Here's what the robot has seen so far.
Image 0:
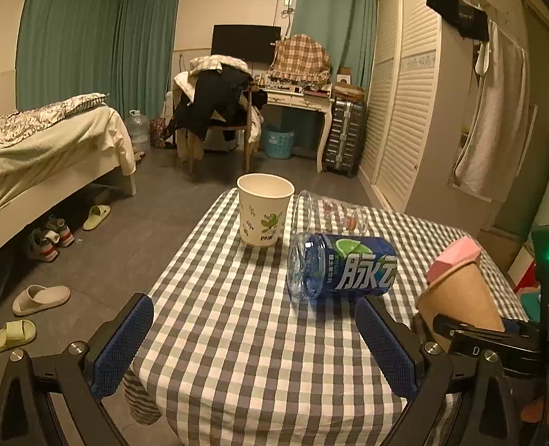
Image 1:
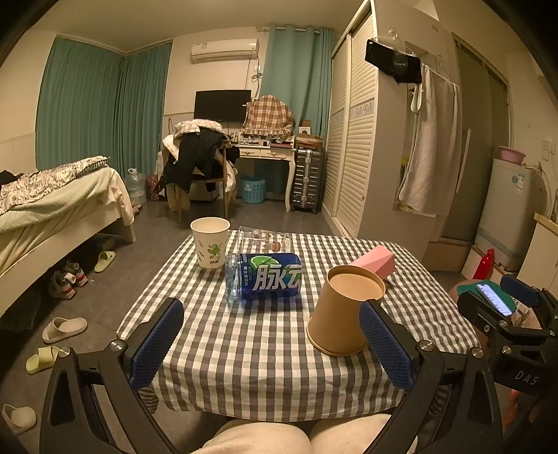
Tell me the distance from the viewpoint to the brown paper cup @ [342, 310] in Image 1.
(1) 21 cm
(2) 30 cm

1

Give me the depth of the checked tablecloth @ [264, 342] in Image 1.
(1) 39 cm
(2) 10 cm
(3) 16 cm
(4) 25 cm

4

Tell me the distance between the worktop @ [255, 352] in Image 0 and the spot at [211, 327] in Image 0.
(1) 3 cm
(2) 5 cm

2

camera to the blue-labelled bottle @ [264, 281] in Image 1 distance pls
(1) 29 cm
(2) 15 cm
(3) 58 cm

1

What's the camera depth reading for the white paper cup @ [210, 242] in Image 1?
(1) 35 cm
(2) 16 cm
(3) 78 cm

1

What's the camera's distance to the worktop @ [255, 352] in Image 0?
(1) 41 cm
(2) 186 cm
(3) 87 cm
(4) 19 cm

4

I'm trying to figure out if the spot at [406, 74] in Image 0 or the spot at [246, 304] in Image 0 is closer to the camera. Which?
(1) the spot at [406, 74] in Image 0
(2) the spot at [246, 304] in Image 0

2

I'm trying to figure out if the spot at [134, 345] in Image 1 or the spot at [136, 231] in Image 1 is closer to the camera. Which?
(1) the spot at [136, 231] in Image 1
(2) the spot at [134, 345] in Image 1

2

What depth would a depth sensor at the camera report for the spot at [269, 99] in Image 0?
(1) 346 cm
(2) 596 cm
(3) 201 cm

3

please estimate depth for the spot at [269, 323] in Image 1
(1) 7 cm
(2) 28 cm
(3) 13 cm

2

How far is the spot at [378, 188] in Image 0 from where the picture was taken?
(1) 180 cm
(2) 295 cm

1

